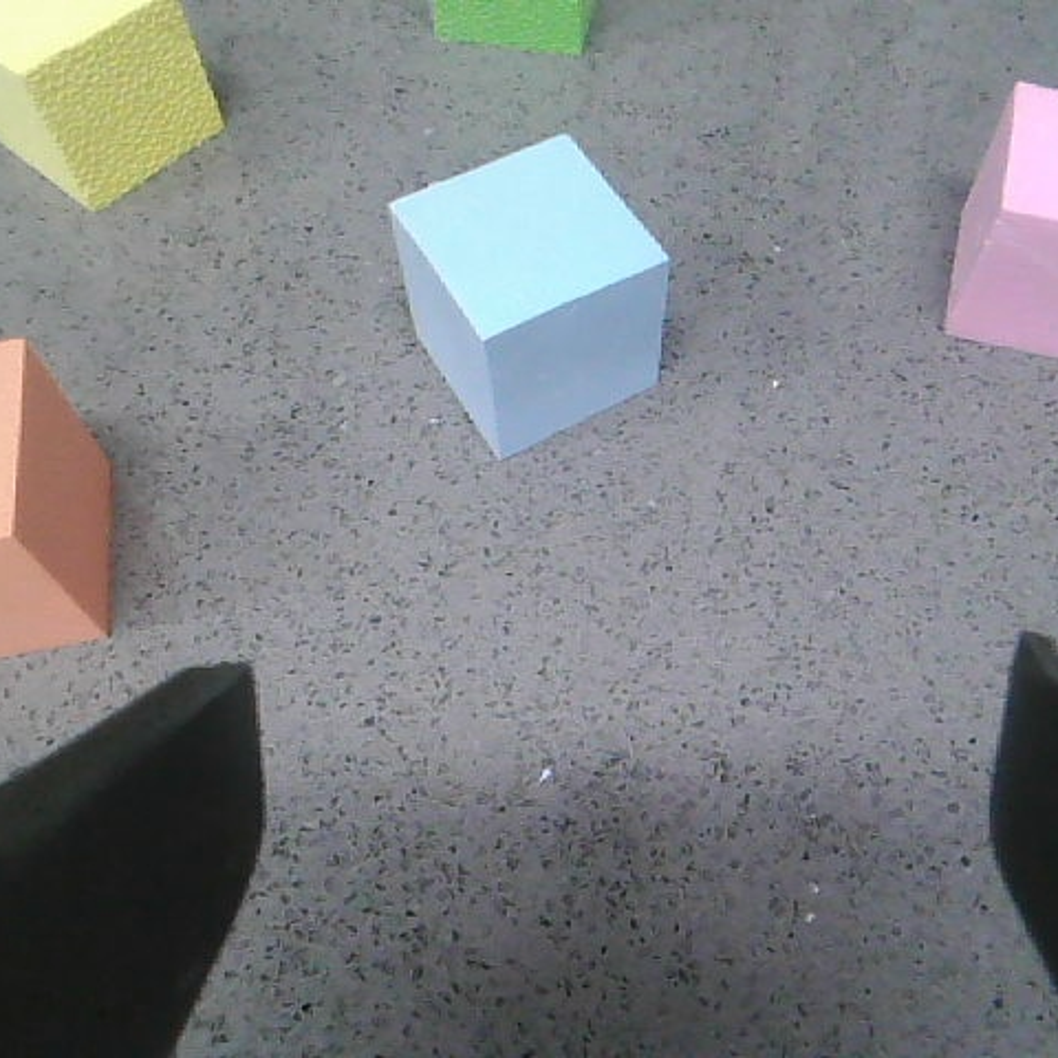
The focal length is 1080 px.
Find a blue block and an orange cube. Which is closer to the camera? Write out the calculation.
Blue block: at (534, 274), depth ~ 30.1 cm
Orange cube: at (16, 474), depth ~ 26.2 cm
Comparison: 26.2 < 30.1
Closer to the camera: orange cube
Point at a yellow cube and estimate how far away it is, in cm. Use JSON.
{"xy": [89, 87], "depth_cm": 35.8}
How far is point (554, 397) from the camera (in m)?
0.329
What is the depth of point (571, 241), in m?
0.307
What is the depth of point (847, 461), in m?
0.343
